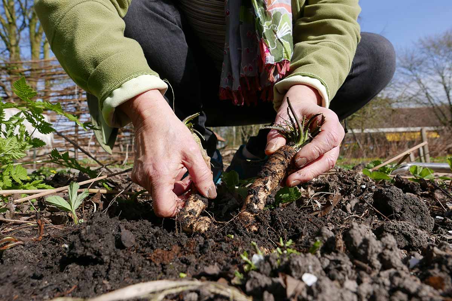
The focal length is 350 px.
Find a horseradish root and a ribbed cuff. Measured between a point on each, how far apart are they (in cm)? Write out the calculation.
Horseradish root: at (278, 163), depth ≈ 46.5 cm
Ribbed cuff: at (126, 95), depth ≈ 45.5 cm
Gap in the image plane ≈ 21.6 cm
Depth gap = 46.5 - 45.5 = 1.0 cm
Distance = √(gap in the image plane² + depth gap²) = √(21.6² + 1.0²) = 21.6 cm
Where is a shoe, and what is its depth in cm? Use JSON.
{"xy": [245, 165], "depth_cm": 82.9}
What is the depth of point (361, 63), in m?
0.768
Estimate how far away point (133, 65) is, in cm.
47.1
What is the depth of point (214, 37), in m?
0.733
